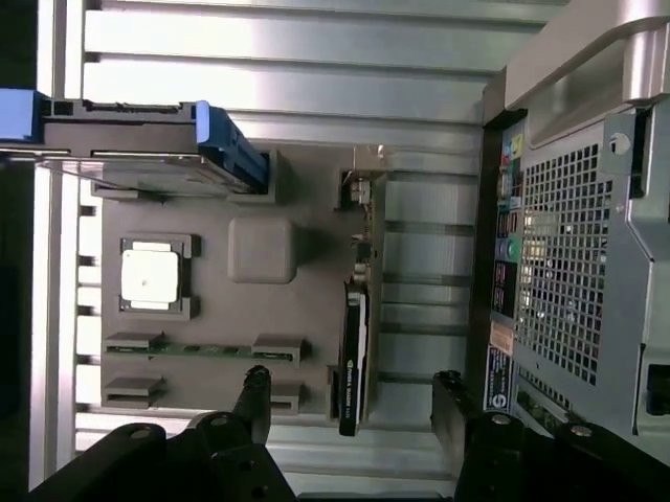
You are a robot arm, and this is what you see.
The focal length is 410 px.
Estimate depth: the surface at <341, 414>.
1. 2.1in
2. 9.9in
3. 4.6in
2. 9.9in
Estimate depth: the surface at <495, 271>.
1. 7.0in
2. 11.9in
2. 11.9in
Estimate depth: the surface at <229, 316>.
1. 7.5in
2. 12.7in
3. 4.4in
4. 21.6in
2. 12.7in
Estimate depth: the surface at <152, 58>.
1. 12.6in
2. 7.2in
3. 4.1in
1. 12.6in
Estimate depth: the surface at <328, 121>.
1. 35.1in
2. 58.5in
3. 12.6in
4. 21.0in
3. 12.6in
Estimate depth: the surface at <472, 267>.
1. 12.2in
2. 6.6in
1. 12.2in
